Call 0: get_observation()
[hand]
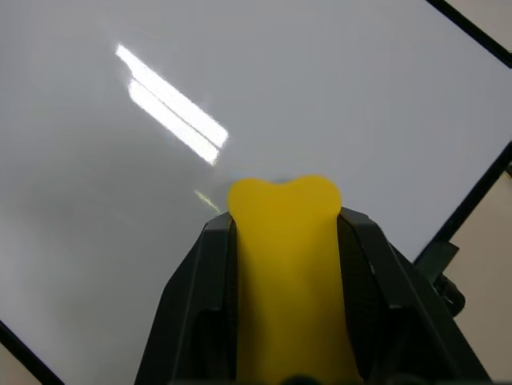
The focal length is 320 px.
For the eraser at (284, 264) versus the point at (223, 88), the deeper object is the point at (223, 88).
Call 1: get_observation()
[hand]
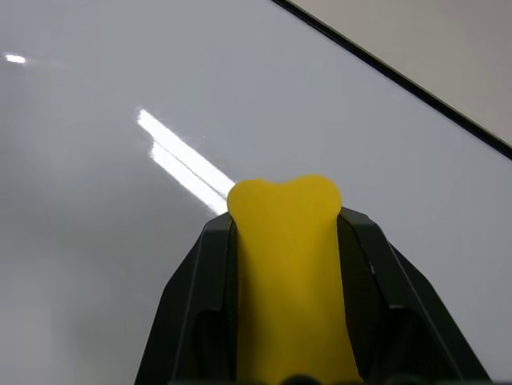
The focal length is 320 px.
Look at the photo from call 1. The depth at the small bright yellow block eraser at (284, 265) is 8.5cm.
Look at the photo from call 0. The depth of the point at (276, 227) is 9.0cm.
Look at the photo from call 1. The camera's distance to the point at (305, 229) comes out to 8.9cm.
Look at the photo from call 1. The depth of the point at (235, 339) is 6.8cm.
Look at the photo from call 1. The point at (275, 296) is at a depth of 8.2cm.
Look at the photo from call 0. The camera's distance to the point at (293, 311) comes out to 8.1cm.
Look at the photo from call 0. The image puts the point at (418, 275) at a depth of 6.6cm.
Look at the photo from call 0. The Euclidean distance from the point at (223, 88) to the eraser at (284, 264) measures 9.4cm.
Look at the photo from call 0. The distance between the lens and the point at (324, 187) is 9.5cm.
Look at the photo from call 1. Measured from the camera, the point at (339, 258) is 8.6cm away.
